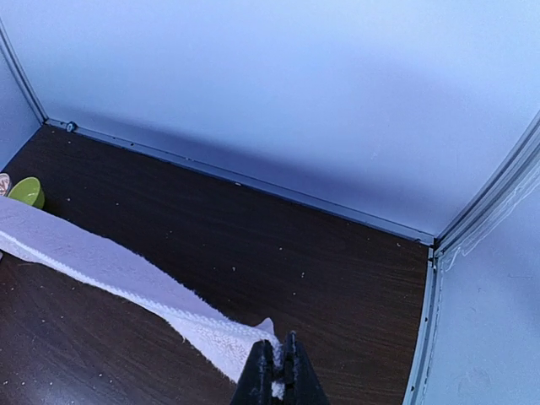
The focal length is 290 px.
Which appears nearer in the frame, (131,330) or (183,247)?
(131,330)

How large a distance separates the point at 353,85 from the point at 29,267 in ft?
2.226

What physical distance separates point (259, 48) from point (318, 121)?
0.142 metres

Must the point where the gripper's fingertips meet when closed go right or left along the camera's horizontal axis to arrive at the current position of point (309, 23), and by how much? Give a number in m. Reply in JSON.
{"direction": "right", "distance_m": 0.042}

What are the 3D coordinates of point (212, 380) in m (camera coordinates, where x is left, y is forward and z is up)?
(0.089, 0.351, -0.259)

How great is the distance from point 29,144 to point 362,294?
37.96 inches

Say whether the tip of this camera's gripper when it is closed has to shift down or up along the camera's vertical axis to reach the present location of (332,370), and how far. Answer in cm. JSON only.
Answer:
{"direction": "down", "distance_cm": 19.5}

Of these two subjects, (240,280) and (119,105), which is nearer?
(240,280)

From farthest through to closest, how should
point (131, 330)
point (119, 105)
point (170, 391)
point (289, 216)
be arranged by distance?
point (119, 105), point (289, 216), point (131, 330), point (170, 391)

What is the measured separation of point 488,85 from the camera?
270 millimetres

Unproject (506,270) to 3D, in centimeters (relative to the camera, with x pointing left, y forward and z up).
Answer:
(-32.4, 29.9, -9.7)

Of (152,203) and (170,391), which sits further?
(152,203)

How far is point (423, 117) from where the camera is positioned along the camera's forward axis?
0.347 meters

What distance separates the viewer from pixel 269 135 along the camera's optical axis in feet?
1.573

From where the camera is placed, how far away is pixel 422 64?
294 millimetres

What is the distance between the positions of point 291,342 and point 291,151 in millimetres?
427

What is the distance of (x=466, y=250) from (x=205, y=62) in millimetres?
551

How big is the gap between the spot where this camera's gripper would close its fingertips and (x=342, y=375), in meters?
0.349

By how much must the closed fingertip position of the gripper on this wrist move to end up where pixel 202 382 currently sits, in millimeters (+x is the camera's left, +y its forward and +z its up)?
(106, 256, -209)

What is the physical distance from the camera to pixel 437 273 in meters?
0.482

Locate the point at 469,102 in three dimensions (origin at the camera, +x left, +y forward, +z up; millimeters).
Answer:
(-256, 299, 129)

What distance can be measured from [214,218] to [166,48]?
31.0cm

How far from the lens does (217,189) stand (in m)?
0.549

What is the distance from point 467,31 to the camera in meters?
0.236

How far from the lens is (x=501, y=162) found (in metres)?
0.337

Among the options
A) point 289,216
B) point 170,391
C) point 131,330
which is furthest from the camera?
point 289,216

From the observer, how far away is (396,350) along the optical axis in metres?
0.378
